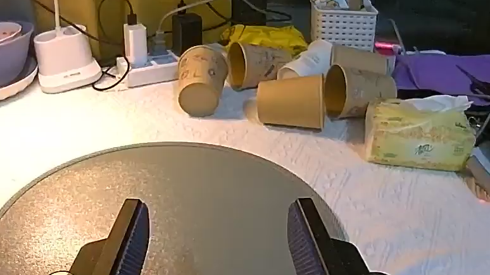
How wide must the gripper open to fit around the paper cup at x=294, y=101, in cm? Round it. 6 cm.
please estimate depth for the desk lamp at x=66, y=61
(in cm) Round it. 60 cm.
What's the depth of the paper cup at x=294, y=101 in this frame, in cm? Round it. 45 cm.
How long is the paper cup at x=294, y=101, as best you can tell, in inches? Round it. 3 in.
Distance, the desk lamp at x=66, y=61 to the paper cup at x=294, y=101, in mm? 372 mm.
